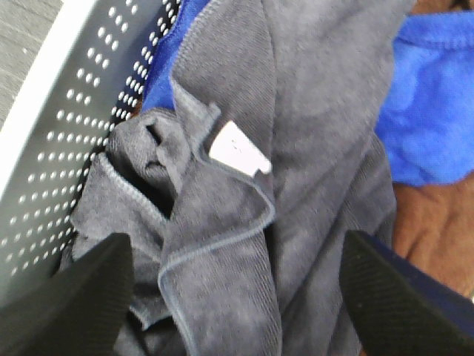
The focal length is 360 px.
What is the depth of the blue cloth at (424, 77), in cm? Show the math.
Physical size ~ 10.8 cm
Opposite edges: (424, 15), (424, 184)
Apparent size = 184 - 15 = 169 px
Distance from the camera = focal length * physical size / apparent size = 360 * 10.8 / 169 = 23.0 cm
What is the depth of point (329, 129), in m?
0.21
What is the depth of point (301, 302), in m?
0.21
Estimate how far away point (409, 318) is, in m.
0.08
